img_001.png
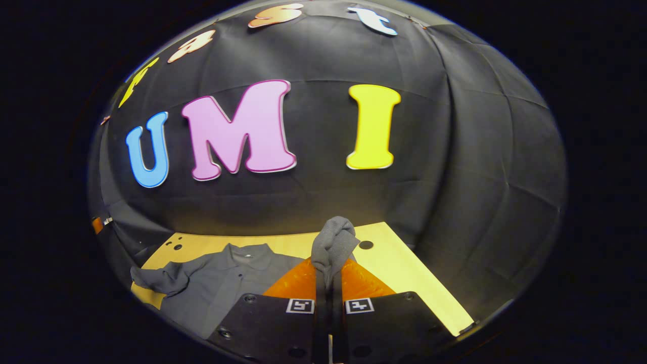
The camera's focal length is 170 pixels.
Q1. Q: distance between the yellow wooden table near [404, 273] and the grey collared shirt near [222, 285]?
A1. 54.7 cm

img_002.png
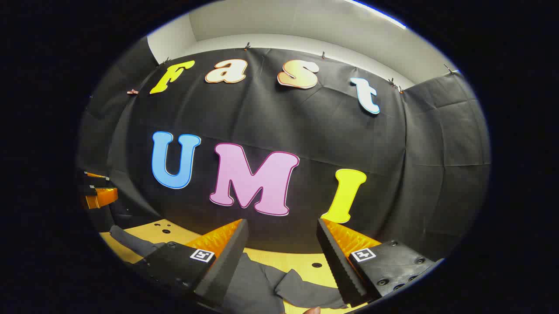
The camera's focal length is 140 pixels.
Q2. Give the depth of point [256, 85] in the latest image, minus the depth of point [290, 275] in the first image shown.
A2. 48.6 cm

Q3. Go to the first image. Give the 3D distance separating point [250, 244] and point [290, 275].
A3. 57.0 cm

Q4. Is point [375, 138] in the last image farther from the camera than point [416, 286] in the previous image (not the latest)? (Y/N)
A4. Y

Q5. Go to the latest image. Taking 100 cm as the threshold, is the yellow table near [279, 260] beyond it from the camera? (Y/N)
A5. N

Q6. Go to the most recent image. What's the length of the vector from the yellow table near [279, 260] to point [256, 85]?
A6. 99.7 cm

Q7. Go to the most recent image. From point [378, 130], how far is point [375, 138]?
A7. 6.4 cm

